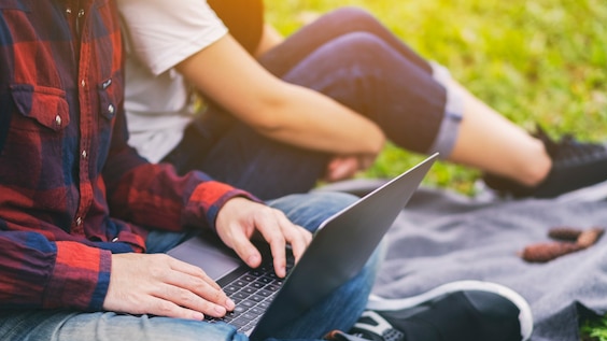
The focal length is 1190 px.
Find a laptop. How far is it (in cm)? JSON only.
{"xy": [314, 265], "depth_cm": 125.8}
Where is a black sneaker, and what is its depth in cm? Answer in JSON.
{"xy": [448, 322], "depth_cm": 152.8}
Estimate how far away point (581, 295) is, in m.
1.61
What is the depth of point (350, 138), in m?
1.71
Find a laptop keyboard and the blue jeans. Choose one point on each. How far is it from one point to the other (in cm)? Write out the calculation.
Laptop keyboard: at (251, 295), depth ≈ 132.2 cm
Blue jeans: at (342, 79), depth ≈ 168.4 cm
Offset in the image plane ≈ 29.3 cm
Depth offset = 168.4 - 132.2 = 36.2 cm
Straight-line distance = √(offset in the image plane² + depth offset²) = √(29.3² + 36.2²) = 46.6 cm
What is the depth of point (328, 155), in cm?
174.1
